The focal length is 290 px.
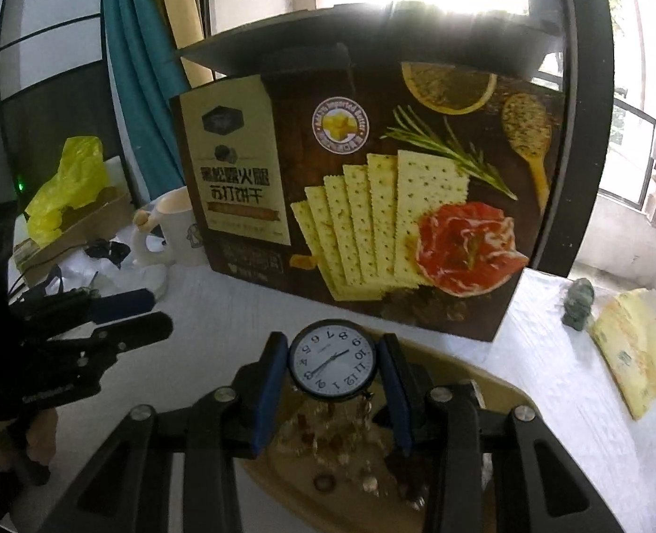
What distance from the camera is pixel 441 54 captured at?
132 millimetres

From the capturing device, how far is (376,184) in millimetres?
188

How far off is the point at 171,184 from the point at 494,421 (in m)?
0.685

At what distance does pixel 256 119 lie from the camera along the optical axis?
19.3 centimetres

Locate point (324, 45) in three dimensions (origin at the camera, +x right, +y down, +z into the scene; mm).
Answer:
(-2, -134, 137)

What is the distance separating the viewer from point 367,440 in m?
0.161

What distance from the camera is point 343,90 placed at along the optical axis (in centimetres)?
15.6

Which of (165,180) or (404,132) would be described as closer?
(404,132)

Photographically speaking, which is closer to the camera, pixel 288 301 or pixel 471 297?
pixel 471 297

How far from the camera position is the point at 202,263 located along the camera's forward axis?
350 millimetres

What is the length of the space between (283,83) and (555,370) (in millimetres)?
320

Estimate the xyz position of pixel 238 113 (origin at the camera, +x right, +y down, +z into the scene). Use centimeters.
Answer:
(-7.0, -12.0, 19.5)

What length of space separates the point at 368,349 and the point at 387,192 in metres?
0.116

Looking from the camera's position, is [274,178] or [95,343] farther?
[274,178]

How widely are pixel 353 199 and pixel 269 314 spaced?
143 millimetres

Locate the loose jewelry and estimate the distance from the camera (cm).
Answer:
(336, 443), 16.0 cm

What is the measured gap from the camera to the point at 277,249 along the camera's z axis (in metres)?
0.267

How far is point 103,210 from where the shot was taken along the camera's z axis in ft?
1.251
